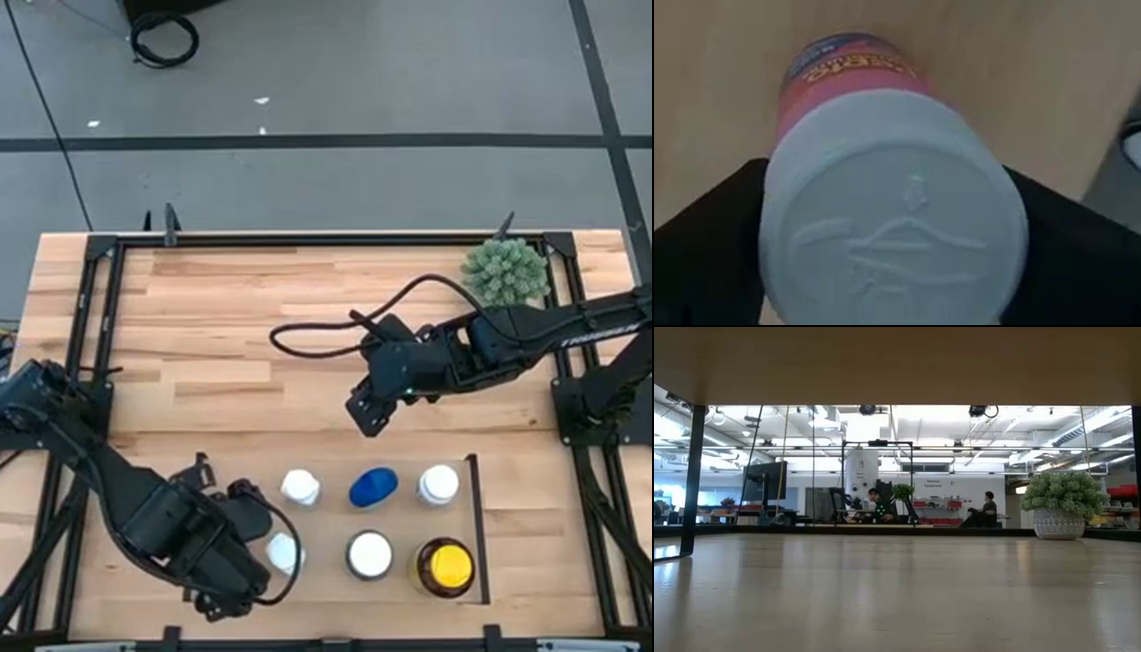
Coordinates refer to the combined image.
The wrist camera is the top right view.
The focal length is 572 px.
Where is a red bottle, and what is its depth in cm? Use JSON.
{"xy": [883, 201], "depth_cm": 7.9}
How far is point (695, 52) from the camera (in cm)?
15.1
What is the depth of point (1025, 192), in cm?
8.9
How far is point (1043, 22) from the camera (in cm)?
15.2
